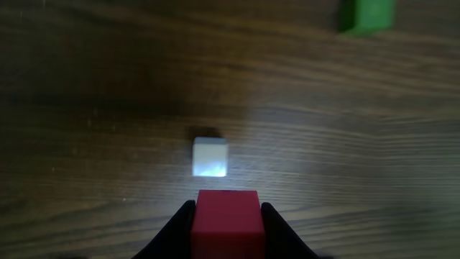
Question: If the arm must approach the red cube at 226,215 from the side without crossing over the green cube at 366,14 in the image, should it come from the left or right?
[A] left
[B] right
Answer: A

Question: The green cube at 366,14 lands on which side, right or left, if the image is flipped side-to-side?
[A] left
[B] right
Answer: A

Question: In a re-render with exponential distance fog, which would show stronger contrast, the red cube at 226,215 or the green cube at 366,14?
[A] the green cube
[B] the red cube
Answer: B

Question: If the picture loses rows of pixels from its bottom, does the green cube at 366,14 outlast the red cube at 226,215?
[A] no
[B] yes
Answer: B

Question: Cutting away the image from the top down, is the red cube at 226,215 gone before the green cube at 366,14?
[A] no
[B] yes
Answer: A

